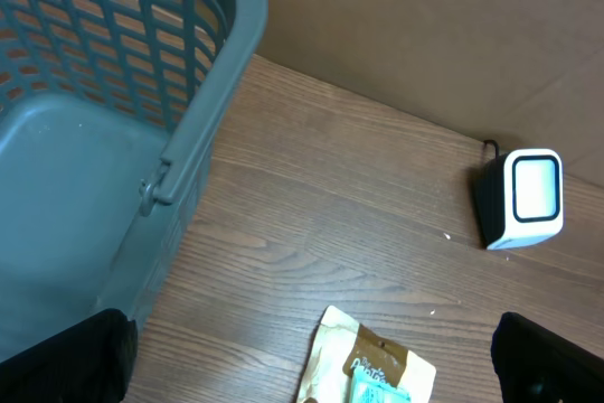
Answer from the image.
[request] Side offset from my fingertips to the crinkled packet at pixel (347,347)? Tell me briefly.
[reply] Approximately 4.7 cm to the right.
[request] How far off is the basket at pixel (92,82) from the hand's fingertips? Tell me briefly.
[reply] That's about 40.3 cm.
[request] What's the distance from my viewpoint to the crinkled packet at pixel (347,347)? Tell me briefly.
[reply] That's 41.6 cm.
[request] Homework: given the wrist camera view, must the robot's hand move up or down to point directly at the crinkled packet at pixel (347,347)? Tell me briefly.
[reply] Shift down, then it points at the crinkled packet at pixel (347,347).
